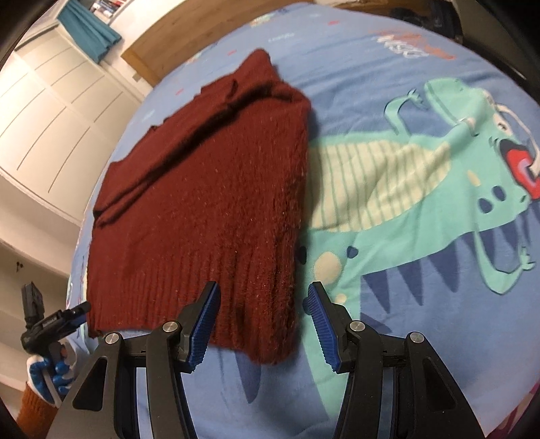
I'm trying to tell which is farther from the camera, the spot at pixel (439, 288) or the teal dinosaur at (421, 188).
Answer:
The teal dinosaur at (421, 188).
I'm trying to tell which is farther from the camera, the spot at pixel (381, 272) or the spot at pixel (220, 85).
Answer:
The spot at pixel (220, 85).
I want the one farther from the camera, the spot at pixel (224, 147) or the spot at pixel (413, 257).
Answer:
The spot at pixel (224, 147).
Can you tell how far the spot at pixel (195, 151) is from the camera?
Answer:
Approx. 9.4 inches.
Judging from the image, how far is the spot at pixel (220, 85) from the teal dinosaur at (421, 188)?
Answer:
Approx. 13.1 inches.
How far does the camera sit from the spot at pixel (319, 401)?
Answer:
Approx. 3.9 inches.
